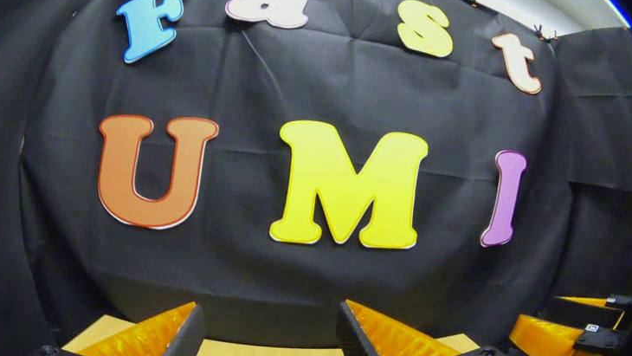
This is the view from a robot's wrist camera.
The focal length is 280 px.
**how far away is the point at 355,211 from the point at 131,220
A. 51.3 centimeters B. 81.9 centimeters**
A

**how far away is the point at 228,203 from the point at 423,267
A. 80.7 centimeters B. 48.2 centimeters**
B

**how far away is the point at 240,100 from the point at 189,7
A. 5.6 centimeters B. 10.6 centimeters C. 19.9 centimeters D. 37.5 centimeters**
D

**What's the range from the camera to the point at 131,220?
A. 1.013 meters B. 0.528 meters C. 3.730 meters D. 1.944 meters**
B

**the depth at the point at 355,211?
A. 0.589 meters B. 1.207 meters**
A

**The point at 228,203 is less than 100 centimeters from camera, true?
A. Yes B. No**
A

